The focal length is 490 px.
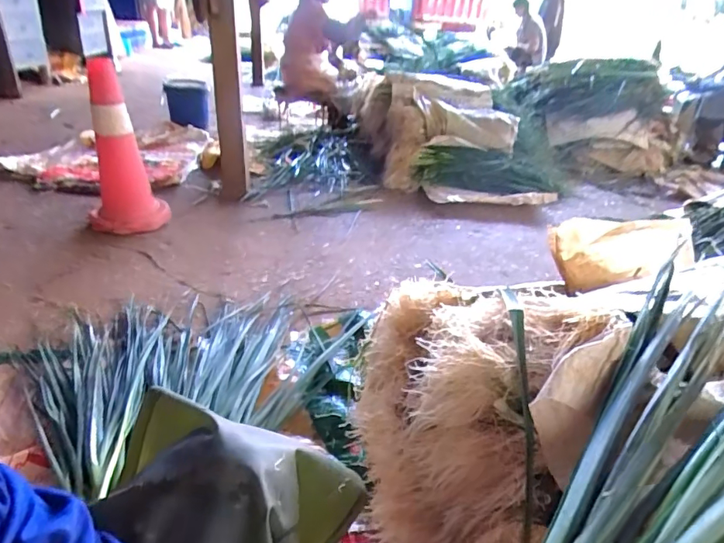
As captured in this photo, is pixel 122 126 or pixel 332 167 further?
pixel 332 167

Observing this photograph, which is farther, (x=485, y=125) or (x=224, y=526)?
(x=485, y=125)

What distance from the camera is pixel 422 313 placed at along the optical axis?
2.340 ft

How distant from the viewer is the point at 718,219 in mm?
1814

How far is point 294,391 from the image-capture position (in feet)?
3.500

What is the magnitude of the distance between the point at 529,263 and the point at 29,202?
1.909m

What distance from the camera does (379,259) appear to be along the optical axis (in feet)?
5.615

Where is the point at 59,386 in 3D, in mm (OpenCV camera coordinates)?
(-651, 248, 1051)

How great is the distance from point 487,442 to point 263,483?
28.8 centimetres

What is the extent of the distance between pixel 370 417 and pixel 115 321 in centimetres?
87.5

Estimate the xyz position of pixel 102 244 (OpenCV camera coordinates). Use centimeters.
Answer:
(-88.1, -9.1, 166.2)

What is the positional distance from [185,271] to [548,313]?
1.229m

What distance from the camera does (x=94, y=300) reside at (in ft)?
4.478

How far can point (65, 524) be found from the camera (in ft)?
0.968

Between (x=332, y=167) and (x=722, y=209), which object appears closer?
(x=722, y=209)

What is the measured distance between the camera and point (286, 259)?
169.9 cm

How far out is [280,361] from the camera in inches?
46.63

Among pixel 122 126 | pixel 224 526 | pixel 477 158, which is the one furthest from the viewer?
pixel 477 158

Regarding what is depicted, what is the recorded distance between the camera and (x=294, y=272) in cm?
159.7

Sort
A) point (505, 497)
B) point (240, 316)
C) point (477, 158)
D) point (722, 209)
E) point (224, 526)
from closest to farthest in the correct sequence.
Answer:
point (224, 526) → point (505, 497) → point (240, 316) → point (722, 209) → point (477, 158)

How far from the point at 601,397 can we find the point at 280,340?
883 millimetres

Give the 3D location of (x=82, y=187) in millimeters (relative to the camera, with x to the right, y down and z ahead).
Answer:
(-1197, -360, 2094)

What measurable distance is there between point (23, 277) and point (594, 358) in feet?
5.209
